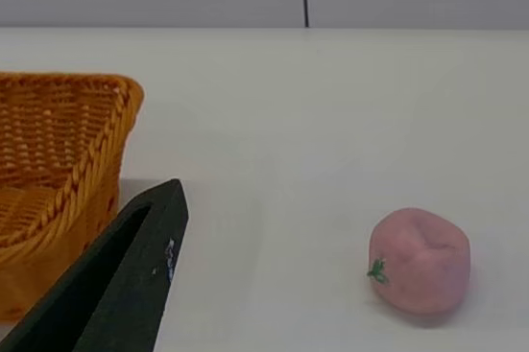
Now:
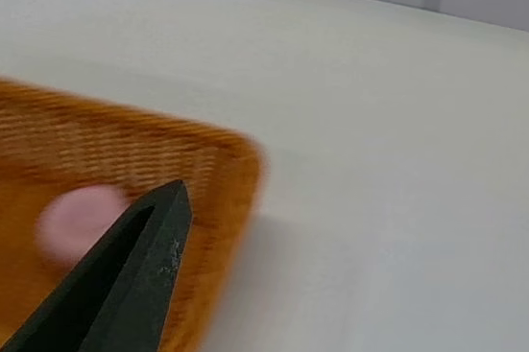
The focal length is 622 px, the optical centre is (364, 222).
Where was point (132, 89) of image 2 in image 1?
hidden
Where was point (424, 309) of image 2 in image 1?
[334, 221]
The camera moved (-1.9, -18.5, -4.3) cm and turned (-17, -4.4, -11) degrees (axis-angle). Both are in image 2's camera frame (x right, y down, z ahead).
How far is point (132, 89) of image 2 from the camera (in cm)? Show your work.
Match in image 1: hidden, so can't triangulate
Depth by eye ≈ 54.2 cm
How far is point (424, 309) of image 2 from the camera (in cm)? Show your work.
Match in image 1: (334, 221)
Lens distortion: small
Corrected for the turn = (334, 221) rotated by (17, 4.4, 11) degrees = (401, 31)
Shift in y = 31 − 309 = -278 px
Pixels from centre = 31 − 222 = -191 px
Depth = (focal length × move down − pixels from centre × move ahead) ÷ shift = (622 × (-18.5) − (-191) × (-4.3)) ÷ (-278) = (-11507 − 821.3) ÷ (-278) = -12328.3 ÷ (-278) = 44.3 cm
